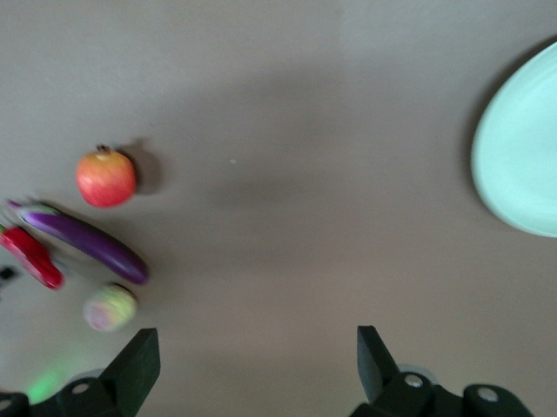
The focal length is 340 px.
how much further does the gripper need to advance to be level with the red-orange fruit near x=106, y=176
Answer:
286 mm
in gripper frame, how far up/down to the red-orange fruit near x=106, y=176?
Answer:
71 mm up
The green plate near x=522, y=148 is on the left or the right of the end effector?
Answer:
right
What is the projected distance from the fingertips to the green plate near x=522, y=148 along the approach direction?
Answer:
211 mm
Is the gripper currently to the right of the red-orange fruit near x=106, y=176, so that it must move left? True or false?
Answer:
true
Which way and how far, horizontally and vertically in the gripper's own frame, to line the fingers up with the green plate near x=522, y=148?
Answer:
277 mm right / 103 mm up
